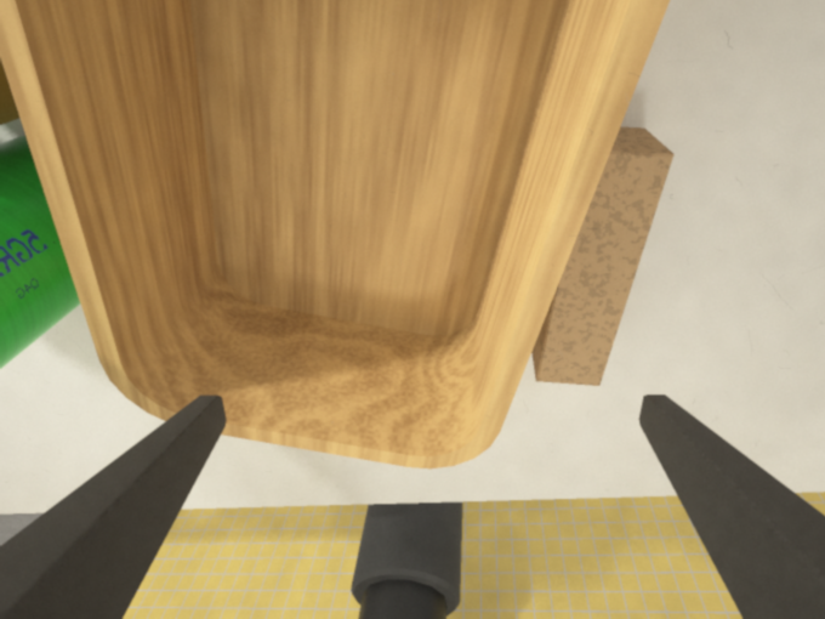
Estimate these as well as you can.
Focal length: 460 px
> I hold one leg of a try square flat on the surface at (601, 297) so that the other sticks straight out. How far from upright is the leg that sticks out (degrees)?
0
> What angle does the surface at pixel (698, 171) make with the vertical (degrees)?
90
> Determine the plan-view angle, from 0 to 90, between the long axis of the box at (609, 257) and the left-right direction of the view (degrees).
90
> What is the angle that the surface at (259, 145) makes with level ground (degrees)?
0
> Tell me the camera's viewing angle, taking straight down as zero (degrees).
37
